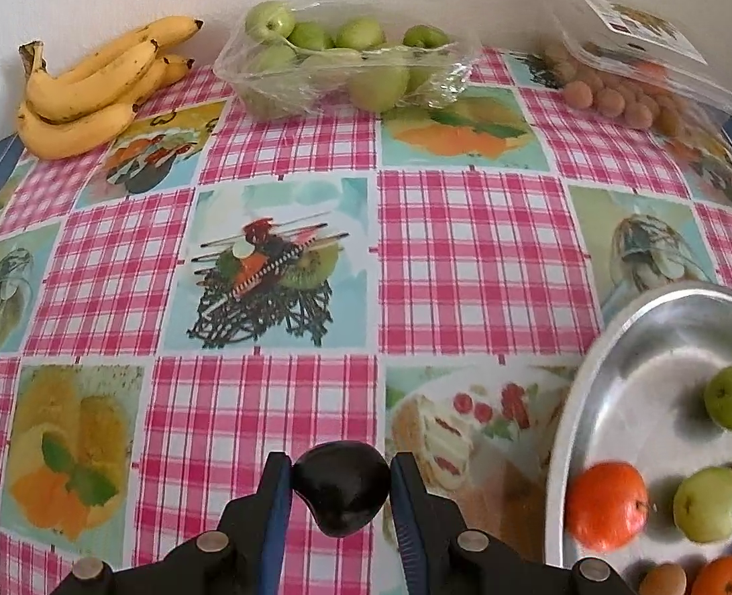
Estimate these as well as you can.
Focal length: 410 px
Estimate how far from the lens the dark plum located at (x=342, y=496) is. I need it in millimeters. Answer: 99 mm
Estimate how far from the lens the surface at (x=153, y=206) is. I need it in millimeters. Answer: 256 mm
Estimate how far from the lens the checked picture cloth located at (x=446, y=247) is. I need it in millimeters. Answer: 222 mm
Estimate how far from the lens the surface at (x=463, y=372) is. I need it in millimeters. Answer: 188 mm
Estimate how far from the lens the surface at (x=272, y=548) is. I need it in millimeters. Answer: 73 mm
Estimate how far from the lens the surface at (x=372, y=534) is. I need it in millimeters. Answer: 155 mm
